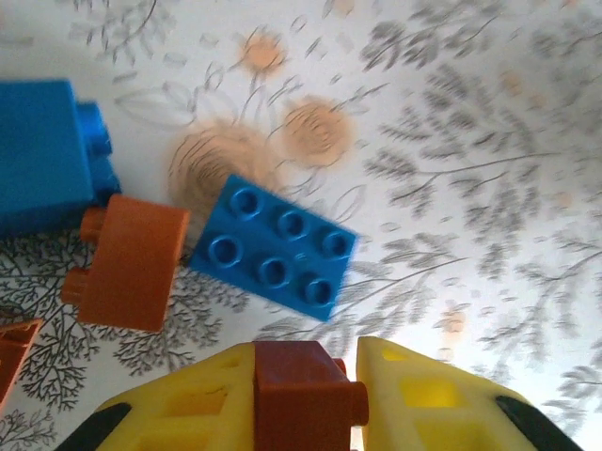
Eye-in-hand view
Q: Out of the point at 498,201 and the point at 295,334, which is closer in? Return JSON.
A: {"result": "point at 295,334"}
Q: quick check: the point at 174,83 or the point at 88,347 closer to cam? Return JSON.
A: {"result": "point at 88,347"}
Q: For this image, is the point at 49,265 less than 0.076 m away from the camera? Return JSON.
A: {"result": false}
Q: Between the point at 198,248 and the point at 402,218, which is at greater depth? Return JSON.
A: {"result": "point at 402,218"}
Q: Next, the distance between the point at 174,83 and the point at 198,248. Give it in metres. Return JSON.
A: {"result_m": 0.065}
